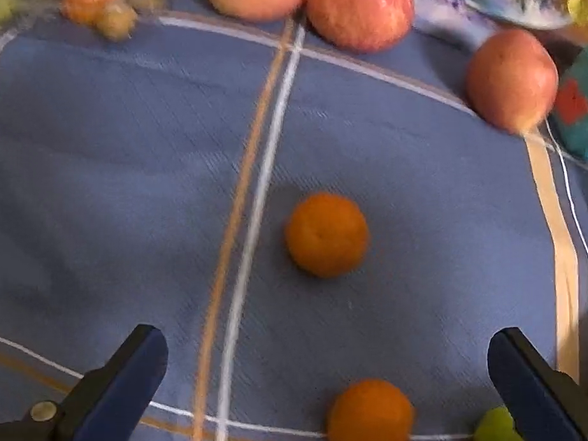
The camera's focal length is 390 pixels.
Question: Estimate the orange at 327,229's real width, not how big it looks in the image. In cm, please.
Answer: Approx. 3.6 centimeters.

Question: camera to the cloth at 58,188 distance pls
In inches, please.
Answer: Approx. 6.2 inches.

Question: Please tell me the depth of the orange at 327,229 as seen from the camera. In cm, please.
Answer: Approx. 16.3 centimeters.

